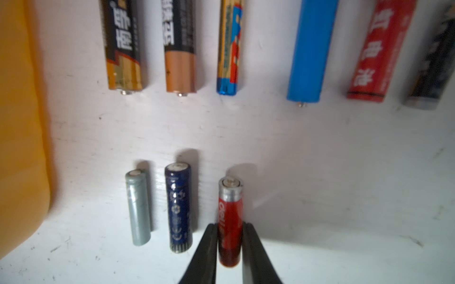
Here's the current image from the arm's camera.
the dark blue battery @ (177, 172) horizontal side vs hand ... left
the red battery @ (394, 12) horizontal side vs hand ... right
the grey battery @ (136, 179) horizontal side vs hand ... left
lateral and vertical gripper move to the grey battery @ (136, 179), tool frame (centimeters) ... left by 4.9, then up by 3.2
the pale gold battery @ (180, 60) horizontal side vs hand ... left
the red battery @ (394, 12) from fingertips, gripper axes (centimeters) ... right by 6.1, then up by 10.1, then forward by 1.0
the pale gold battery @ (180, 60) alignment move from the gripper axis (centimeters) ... left by 2.0, then up by 8.6
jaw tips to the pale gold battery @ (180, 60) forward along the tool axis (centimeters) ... 1.1
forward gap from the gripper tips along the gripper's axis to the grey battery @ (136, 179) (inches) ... 0.2
